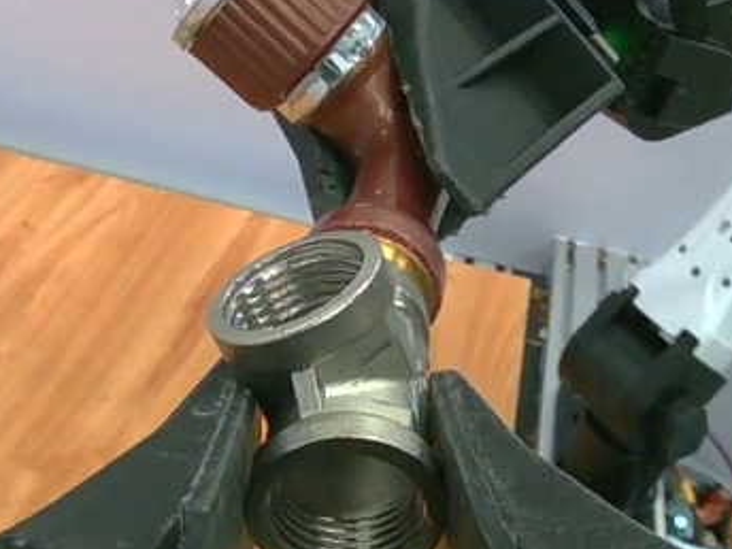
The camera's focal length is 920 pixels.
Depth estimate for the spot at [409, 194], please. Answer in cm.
Maybe 17.8 cm.
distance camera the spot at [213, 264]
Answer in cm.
The spot at [213, 264] sits about 77.1 cm away.
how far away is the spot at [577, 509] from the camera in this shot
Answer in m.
Depth: 0.088 m.
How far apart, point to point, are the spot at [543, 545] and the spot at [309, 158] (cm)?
About 13.6 cm apart.
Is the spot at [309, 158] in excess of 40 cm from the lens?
No
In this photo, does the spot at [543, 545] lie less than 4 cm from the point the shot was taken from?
No
